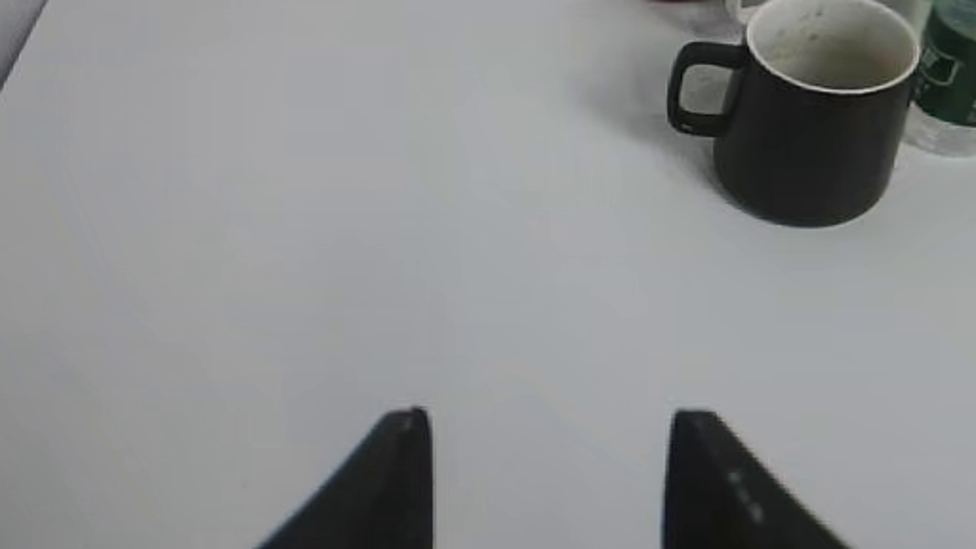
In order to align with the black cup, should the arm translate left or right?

right

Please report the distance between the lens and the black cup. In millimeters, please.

439 millimetres

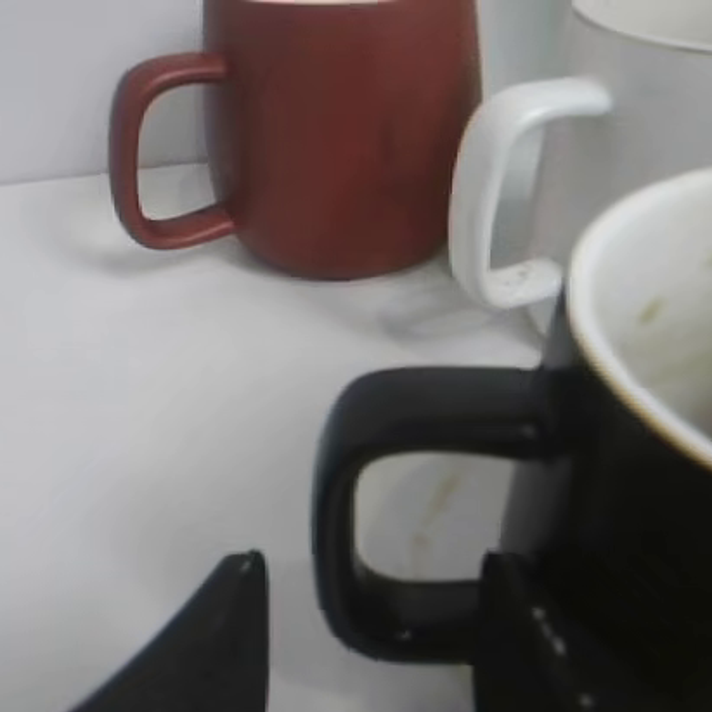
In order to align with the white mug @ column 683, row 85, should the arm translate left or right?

right

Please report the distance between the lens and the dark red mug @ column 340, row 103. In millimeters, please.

234 millimetres

